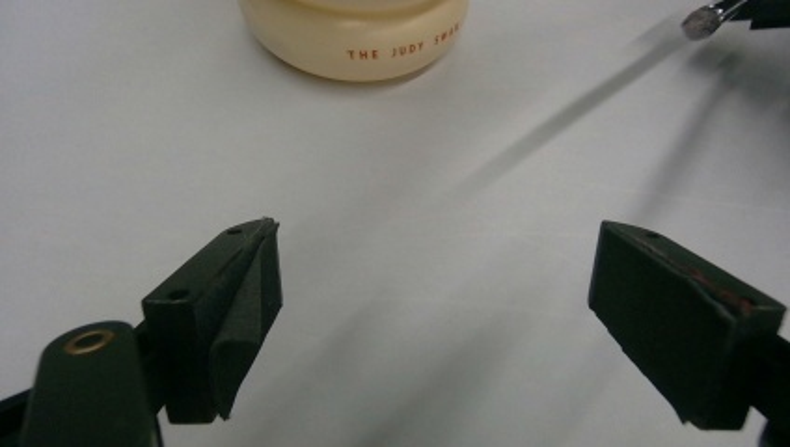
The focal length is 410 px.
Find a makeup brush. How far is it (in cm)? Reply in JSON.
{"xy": [692, 25], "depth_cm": 19.6}
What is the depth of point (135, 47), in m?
0.18
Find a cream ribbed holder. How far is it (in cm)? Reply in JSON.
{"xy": [358, 41], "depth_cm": 15.4}
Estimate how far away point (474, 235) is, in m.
0.15
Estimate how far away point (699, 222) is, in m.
0.16
